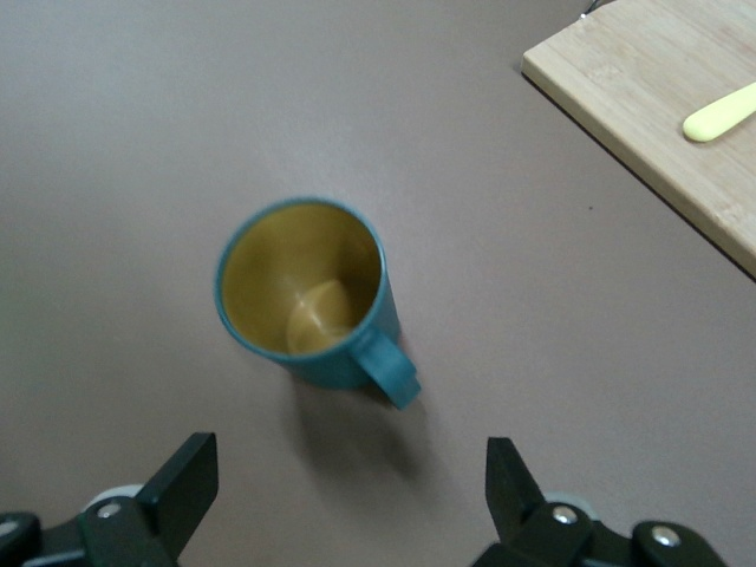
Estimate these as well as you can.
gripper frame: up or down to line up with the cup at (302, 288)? Up.
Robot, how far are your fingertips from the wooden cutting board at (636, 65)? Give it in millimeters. Around 341 mm.
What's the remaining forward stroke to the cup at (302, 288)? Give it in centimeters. Around 13.8 cm.
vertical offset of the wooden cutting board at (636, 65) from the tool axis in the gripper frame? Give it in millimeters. 209 mm up.
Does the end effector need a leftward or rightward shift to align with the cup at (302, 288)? Left.
